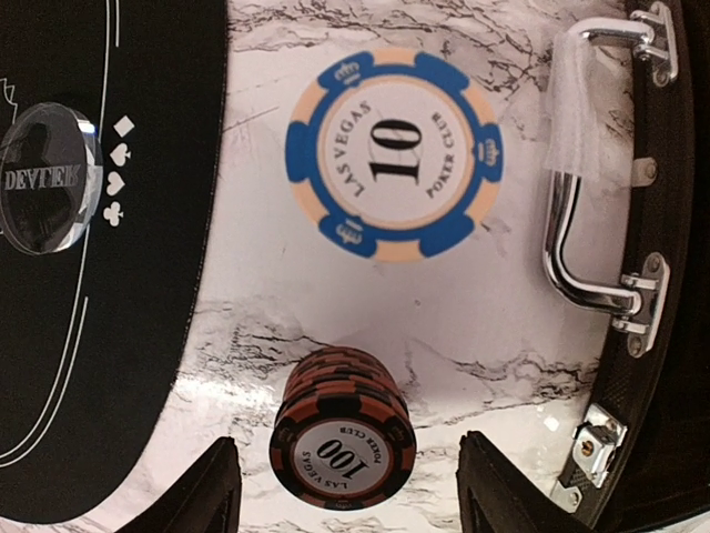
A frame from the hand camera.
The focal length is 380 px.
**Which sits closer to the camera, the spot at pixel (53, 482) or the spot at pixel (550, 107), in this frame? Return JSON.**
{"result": "spot at pixel (550, 107)"}

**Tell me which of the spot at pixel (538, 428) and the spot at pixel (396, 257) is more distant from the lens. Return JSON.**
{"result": "spot at pixel (538, 428)"}

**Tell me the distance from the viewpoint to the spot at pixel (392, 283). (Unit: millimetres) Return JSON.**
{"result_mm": 126}

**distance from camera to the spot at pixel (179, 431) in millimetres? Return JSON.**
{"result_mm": 134}

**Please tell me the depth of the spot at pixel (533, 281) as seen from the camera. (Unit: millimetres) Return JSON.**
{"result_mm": 124}

